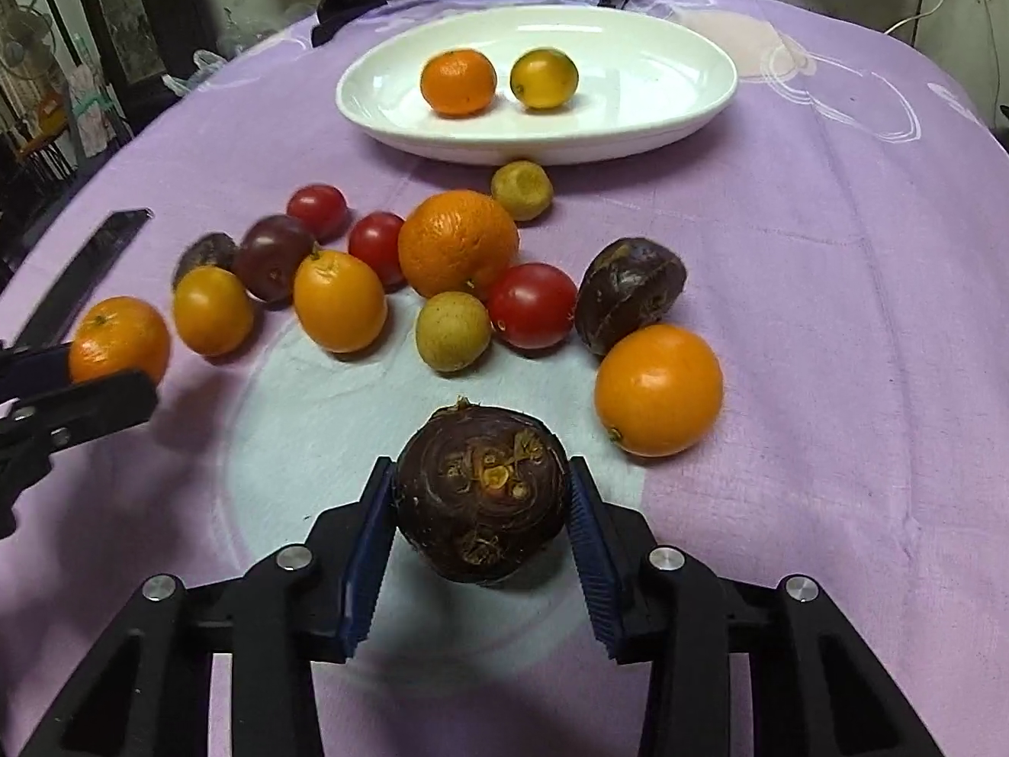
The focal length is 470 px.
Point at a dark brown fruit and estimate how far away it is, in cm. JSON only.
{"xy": [481, 476], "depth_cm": 10.3}
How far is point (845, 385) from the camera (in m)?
0.14
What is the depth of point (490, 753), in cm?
9.3
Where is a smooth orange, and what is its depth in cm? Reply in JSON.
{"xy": [461, 238], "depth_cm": 15.5}
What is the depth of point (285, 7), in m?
1.07
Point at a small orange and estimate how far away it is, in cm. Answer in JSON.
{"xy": [660, 386], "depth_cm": 11.7}
